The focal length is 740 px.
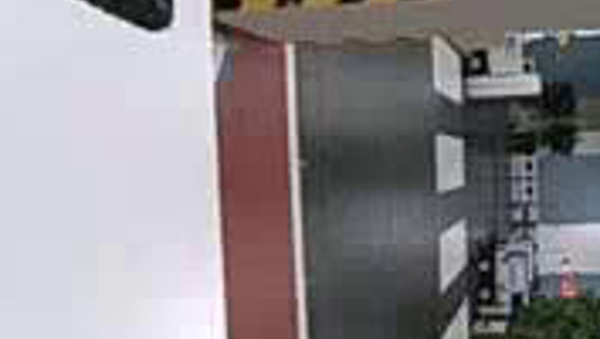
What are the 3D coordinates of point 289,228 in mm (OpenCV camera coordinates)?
(-29, 253, 3181)

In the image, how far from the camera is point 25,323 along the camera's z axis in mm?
407

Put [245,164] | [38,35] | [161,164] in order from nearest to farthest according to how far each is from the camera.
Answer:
1. [38,35]
2. [161,164]
3. [245,164]

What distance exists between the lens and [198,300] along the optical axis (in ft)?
1.88

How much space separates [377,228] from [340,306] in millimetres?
875

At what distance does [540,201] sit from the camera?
1027.1 centimetres

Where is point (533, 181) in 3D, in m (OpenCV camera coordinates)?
(3.388, 0.161, 10.291)

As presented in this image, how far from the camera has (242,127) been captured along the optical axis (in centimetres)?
279.4

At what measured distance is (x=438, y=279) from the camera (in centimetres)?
664.8

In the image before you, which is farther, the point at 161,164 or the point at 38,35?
the point at 161,164

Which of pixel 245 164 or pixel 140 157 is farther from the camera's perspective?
pixel 245 164

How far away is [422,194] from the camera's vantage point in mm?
5969

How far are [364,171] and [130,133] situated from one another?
386.5cm

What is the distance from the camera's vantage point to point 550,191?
10.22 metres

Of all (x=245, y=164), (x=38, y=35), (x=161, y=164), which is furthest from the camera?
(x=245, y=164)

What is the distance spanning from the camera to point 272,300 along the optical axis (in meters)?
2.99

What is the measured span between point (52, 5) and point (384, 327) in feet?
14.50

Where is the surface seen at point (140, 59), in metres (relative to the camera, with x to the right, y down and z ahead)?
(-0.099, -0.071, 0.517)

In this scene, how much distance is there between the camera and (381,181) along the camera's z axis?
4675 mm

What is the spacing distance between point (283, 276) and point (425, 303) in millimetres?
3090

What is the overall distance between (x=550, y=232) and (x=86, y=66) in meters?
10.46

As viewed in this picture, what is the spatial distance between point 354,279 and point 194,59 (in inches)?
140.09
